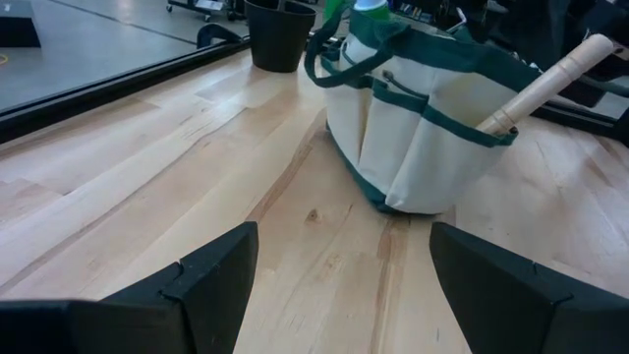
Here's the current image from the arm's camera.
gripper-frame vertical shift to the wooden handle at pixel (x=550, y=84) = up: 4.5 cm
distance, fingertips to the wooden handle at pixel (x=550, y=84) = 17.6 cm
